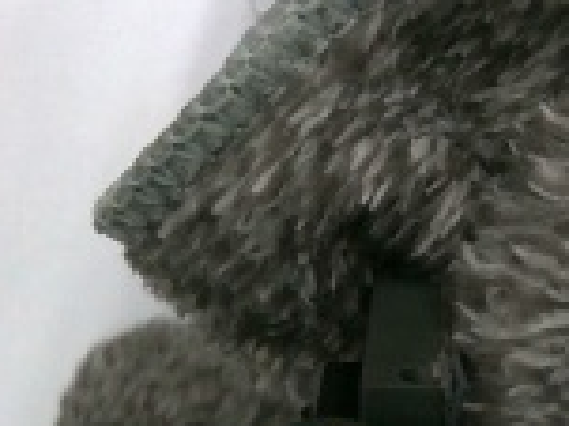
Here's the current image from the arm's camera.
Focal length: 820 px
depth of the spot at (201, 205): 91 millimeters
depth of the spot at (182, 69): 272 millimeters
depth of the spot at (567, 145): 83 millimeters
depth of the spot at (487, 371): 80 millimeters
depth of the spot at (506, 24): 82 millimeters
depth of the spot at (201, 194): 91 millimeters
